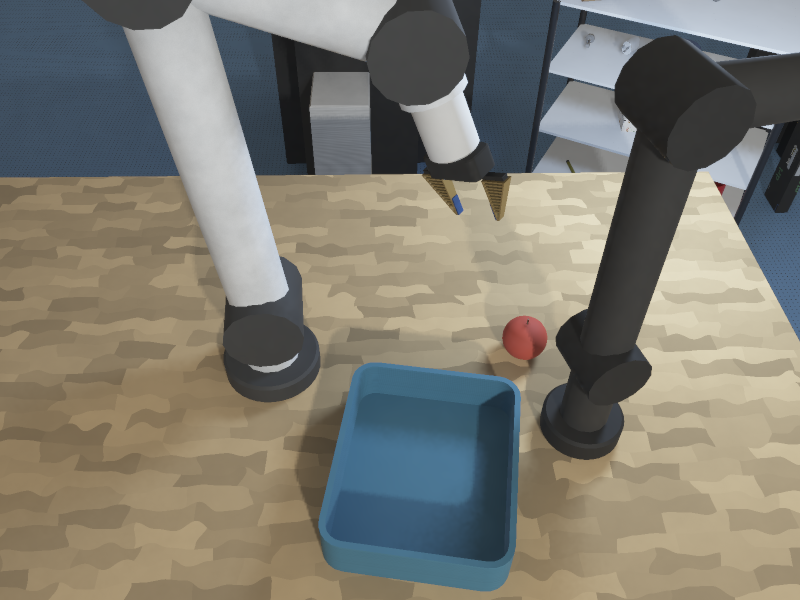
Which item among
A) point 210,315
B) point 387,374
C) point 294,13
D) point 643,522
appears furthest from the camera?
point 210,315

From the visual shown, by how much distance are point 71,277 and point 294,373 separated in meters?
0.453

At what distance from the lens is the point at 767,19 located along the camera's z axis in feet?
5.374

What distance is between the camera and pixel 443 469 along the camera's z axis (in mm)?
957

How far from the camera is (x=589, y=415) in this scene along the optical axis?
93.6cm

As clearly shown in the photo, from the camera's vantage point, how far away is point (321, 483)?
37.18 inches

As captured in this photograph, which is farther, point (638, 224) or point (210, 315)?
point (210, 315)

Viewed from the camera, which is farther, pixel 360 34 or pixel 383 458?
pixel 383 458

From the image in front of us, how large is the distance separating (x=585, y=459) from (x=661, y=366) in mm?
216

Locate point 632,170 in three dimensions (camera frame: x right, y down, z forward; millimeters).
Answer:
(218, -122, 687)

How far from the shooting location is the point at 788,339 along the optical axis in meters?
1.125

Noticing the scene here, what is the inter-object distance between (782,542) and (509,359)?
0.418 m

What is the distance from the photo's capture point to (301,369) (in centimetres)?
103.0

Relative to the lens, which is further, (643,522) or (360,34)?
(643,522)

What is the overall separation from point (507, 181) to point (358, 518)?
44.8 cm

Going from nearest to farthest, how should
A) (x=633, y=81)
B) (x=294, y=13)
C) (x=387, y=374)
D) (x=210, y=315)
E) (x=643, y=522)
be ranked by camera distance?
(x=633, y=81) < (x=294, y=13) < (x=643, y=522) < (x=387, y=374) < (x=210, y=315)

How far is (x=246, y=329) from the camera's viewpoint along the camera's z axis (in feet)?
3.060

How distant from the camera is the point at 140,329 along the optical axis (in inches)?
44.31

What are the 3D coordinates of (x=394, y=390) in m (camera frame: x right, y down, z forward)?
(-0.008, 0.128, 1.032)

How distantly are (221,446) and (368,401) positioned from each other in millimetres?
208

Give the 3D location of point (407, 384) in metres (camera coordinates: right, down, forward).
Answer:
(0.010, 0.118, 1.018)

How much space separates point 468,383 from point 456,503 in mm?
163

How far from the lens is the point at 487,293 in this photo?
3.895 feet
